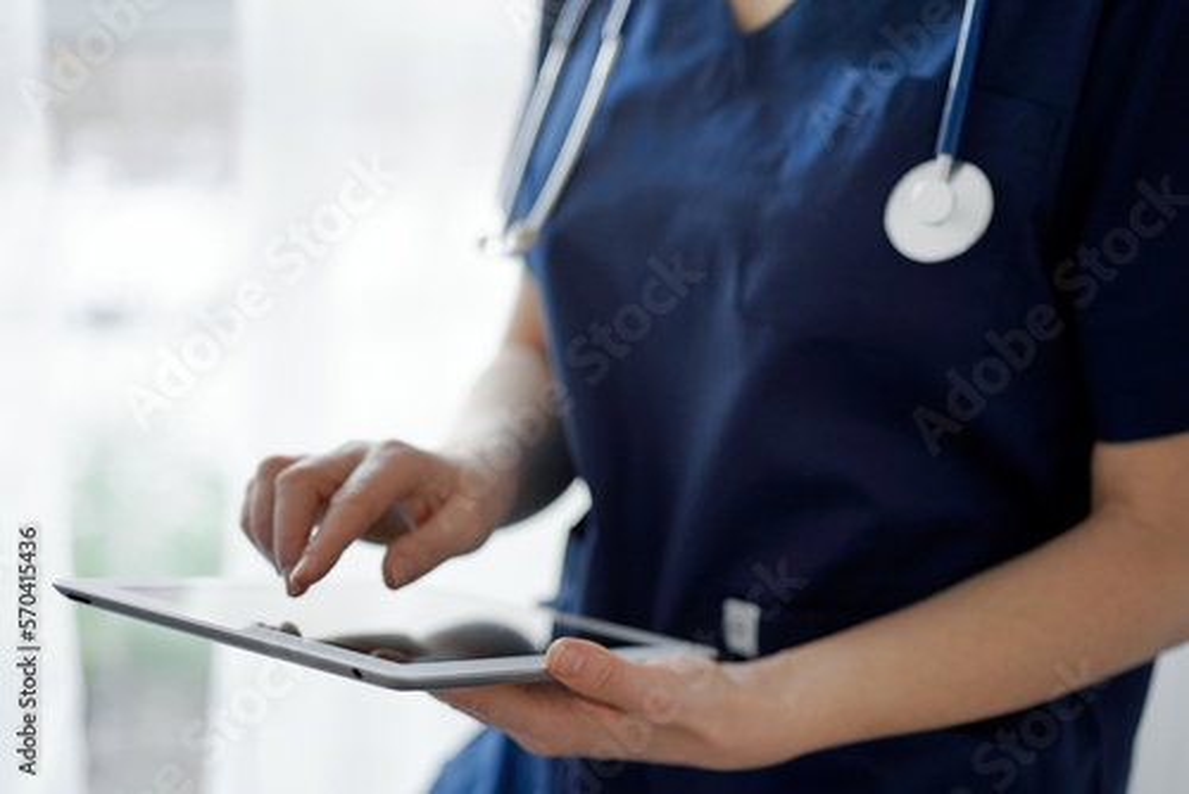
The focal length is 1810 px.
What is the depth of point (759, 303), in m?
0.763
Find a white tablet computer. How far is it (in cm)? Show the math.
Position in the image: (374, 626)
Edges: (55, 583), (712, 654)
Size in the image = √((712 - 55)² + (654 - 583)²) = 661 px
Physical size ≈ 26.9 cm
Depth = focal length · physical size / size in the image = 1810 · 26.9 / 661 = 73.7 cm
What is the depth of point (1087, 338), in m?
0.727
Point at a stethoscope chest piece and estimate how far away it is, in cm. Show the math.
Position in the image: (940, 210)
Edges: (892, 246), (985, 174)
Size in the image = √((985 - 892)² + (246 - 174)²) = 118 px
Physical size ≈ 4.7 cm
Depth = focal length · physical size / size in the image = 1810 · 4.7 / 118 = 72.1 cm
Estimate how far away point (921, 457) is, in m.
0.761
